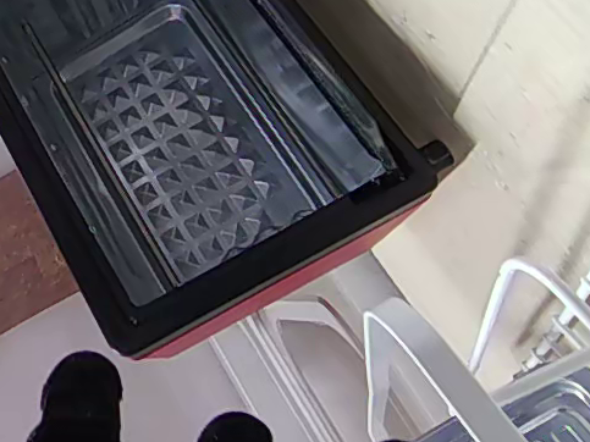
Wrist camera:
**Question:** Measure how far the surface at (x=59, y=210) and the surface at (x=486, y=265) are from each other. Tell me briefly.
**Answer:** The surface at (x=59, y=210) and the surface at (x=486, y=265) are 26.4 cm apart.

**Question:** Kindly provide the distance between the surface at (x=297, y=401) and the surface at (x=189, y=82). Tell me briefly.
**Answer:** The Euclidean distance from the surface at (x=297, y=401) to the surface at (x=189, y=82) measures 29.2 cm.

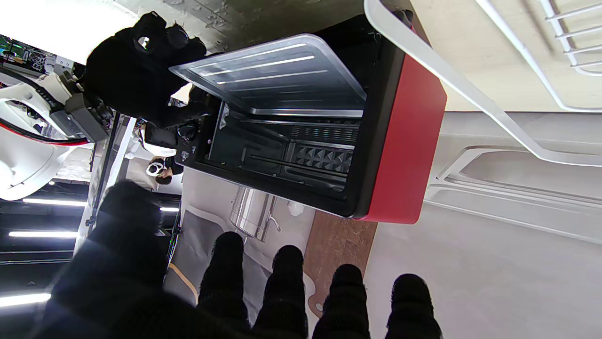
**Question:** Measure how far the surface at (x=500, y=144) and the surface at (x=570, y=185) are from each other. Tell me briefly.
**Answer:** The surface at (x=500, y=144) and the surface at (x=570, y=185) are 9.7 cm apart.

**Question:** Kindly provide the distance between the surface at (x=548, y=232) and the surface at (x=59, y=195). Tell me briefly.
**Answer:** The Euclidean distance from the surface at (x=548, y=232) to the surface at (x=59, y=195) measures 465.8 cm.

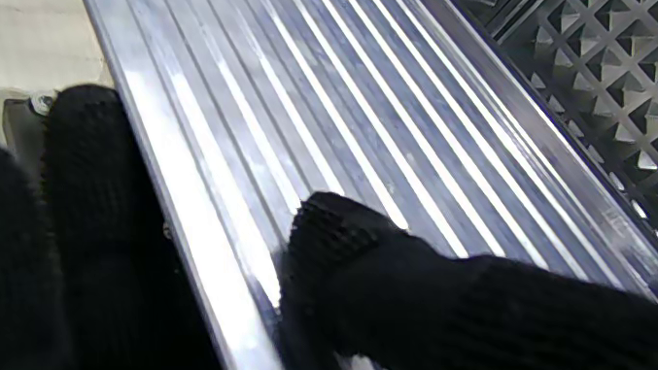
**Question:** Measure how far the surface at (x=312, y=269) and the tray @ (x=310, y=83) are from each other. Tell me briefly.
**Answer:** The surface at (x=312, y=269) and the tray @ (x=310, y=83) are 7.3 cm apart.

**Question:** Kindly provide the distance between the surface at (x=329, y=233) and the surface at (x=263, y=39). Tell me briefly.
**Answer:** The Euclidean distance from the surface at (x=329, y=233) to the surface at (x=263, y=39) measures 7.9 cm.

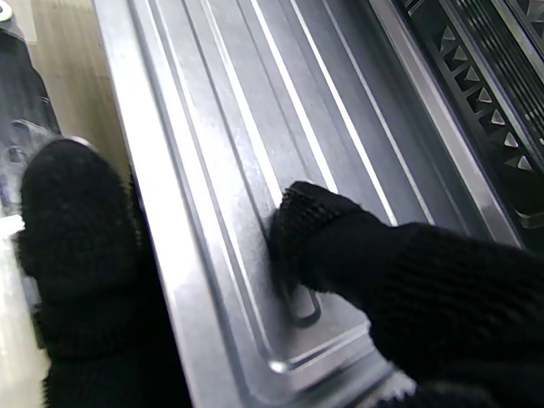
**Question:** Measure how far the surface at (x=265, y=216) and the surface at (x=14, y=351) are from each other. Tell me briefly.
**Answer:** The surface at (x=265, y=216) and the surface at (x=14, y=351) are 8.8 cm apart.

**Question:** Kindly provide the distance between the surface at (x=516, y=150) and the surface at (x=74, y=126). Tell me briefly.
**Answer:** The Euclidean distance from the surface at (x=516, y=150) to the surface at (x=74, y=126) measures 26.3 cm.

